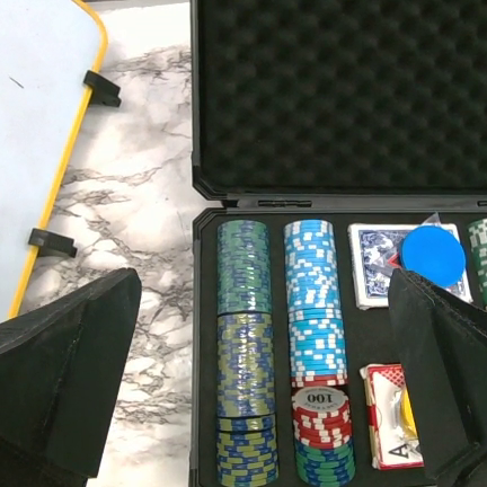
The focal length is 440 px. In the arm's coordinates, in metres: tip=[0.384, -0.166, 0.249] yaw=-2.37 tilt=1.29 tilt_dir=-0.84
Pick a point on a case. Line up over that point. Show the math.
Case: at (396, 86)
Where the gripper would land: (240, 348)
Error right in the picture ≈ 0.118 m
Error up in the picture ≈ 0.206 m
Picture right, in the arm's axes = (cos(yaw), sin(yaw)) = (cos(-2.37), sin(-2.37)) = (-0.717, -0.697)
Picture up, in the arm's axes = (-sin(yaw), cos(yaw)) = (0.697, -0.717)
Move = error right · picture right + error up · picture up = 0.118 · (-0.717, -0.697) + 0.206 · (0.697, -0.717) = (0.059, -0.230) m
New position = tip + move = (0.384, -0.166) + (0.059, -0.230) = (0.443, -0.396) m
Distance to move = √(0.059² + (-0.230)²) = 0.237 m
Lined up to begin with (within 0.02 m)? 0.237 ≥ 0.02, so no
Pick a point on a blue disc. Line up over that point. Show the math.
Blue disc: at (431, 251)
Where the gripper would land: (240, 348)
Error right in the picture ≈ 0.140 m
Error up in the picture ≈ 0.071 m
Picture right, in the arm's axes = (cos(yaw), sin(yaw)) = (cos(-2.37), sin(-2.37)) = (-0.717, -0.697)
Picture up, in the arm's axes = (-sin(yaw), cos(yaw)) = (0.697, -0.717)
Move = error right · picture right + error up · picture up = 0.140 · (-0.717, -0.697) + 0.071 · (0.697, -0.717) = (-0.051, -0.148) m
New position = tip + move = (0.384, -0.166) + (-0.051, -0.148) = (0.333, -0.314) m
Distance to move = √((-0.051)² + (-0.148)²) = 0.157 m
Lined up to begin with (within 0.02 m)? 0.157 ≥ 0.02, so no
